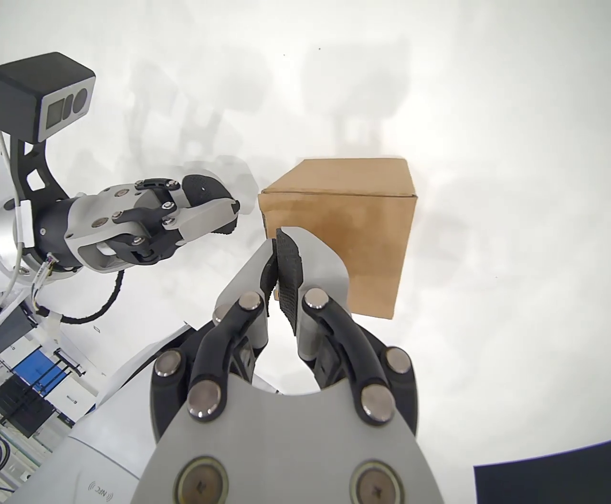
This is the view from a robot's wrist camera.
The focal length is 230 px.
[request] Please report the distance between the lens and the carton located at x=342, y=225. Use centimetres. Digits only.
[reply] 12.7
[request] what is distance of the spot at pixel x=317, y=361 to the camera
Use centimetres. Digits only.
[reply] 9.1
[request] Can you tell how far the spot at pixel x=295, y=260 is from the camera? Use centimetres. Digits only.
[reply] 10.1
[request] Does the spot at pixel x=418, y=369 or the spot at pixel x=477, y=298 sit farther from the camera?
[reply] spot at pixel x=418, y=369
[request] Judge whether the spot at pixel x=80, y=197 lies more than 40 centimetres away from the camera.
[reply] no
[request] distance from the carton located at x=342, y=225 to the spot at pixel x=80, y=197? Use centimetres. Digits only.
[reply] 20.4
